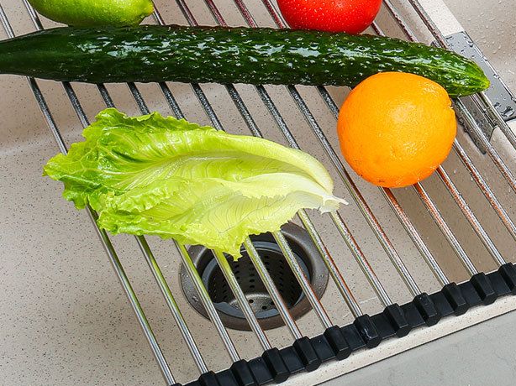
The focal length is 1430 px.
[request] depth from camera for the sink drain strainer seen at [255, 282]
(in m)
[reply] 1.119 m
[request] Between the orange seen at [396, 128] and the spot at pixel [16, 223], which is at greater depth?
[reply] The spot at pixel [16, 223]
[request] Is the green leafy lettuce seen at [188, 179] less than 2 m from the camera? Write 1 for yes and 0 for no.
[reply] 1
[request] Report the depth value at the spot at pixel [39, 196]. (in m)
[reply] 1.172 m
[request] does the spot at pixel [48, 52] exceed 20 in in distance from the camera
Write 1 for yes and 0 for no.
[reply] 1
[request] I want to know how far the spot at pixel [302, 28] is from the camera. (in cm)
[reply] 104.5 cm
